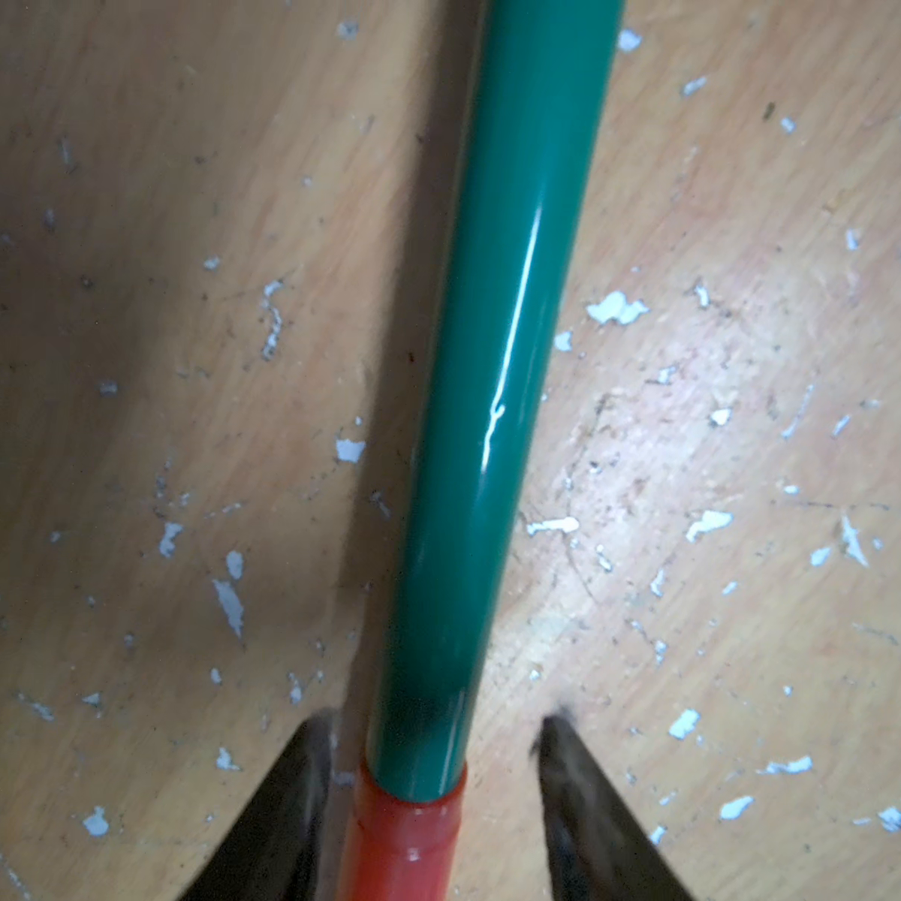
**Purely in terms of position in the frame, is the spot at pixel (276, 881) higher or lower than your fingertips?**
Lower.

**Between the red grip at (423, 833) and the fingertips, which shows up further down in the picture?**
The red grip at (423, 833).

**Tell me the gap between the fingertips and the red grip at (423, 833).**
3cm.

